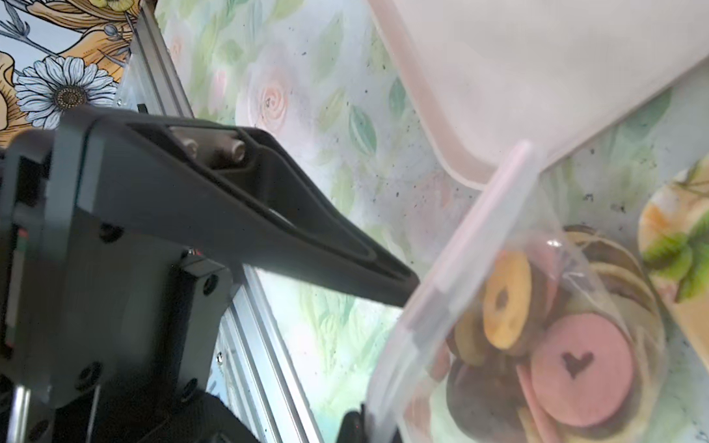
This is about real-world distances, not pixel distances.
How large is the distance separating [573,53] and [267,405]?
11.88 inches

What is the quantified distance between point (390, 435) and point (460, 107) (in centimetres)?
17.1

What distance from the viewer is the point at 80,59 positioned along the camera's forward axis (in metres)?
0.548

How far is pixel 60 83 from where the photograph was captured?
0.559m

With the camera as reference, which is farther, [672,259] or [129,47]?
[129,47]

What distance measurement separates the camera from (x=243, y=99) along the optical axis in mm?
381

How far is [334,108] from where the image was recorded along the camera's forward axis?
11.58 inches

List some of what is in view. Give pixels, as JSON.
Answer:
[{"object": "ring-centred cookies", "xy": [574, 365]}]

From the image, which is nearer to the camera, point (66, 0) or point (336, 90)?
point (336, 90)

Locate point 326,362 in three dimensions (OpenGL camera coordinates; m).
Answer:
(-0.018, -0.087, -0.303)

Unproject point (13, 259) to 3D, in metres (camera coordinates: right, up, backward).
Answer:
(-0.088, -0.009, -0.118)

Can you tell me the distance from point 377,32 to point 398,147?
7.2cm

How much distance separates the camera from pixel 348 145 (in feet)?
0.934

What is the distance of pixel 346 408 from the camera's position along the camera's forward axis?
0.288m

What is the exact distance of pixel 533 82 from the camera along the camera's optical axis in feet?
0.624

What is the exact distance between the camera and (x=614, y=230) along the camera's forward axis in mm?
169

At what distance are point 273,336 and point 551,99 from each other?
25.5 cm

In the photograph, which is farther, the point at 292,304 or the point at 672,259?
the point at 292,304
